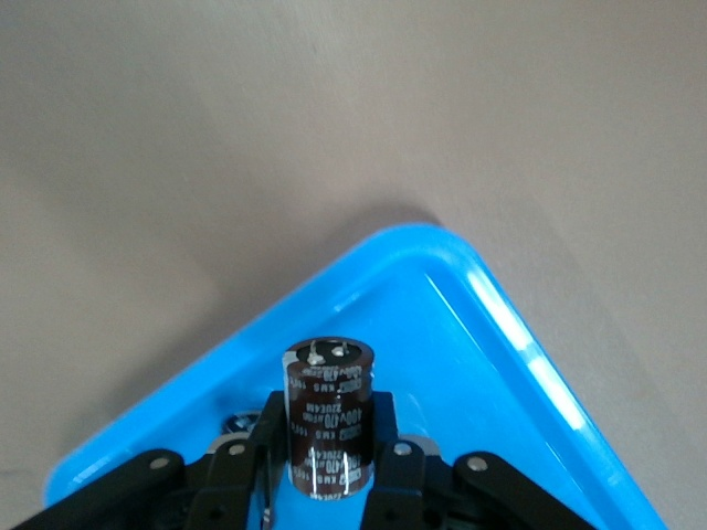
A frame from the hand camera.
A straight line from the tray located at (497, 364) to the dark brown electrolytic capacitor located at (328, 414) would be 12.6cm long.
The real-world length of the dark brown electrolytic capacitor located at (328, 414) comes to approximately 5.2cm.
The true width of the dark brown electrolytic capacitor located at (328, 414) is 2.7cm.
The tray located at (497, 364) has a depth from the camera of 22.5cm.
